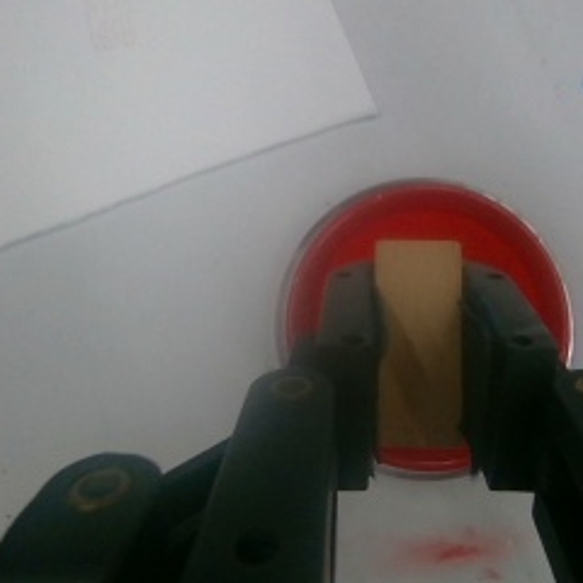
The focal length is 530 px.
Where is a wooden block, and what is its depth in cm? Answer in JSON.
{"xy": [416, 263], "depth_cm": 9.6}
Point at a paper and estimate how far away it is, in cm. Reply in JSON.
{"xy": [44, 108], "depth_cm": 15.0}
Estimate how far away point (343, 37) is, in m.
0.162
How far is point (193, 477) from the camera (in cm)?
6.7
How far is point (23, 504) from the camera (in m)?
0.137
